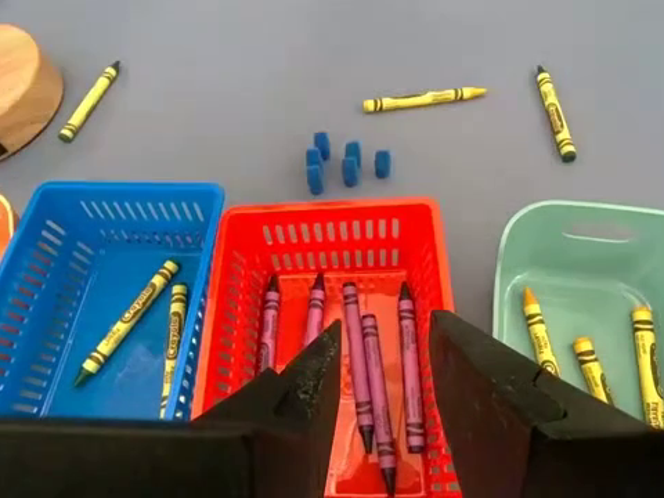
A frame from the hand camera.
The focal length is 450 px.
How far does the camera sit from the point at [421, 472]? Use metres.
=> That's 0.21m.
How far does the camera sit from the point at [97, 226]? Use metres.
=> That's 0.28m.
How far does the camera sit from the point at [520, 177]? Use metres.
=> That's 0.30m.
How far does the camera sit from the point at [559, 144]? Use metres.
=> That's 0.30m.
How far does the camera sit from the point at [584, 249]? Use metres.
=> That's 0.24m.
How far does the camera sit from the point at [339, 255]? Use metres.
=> That's 0.26m.
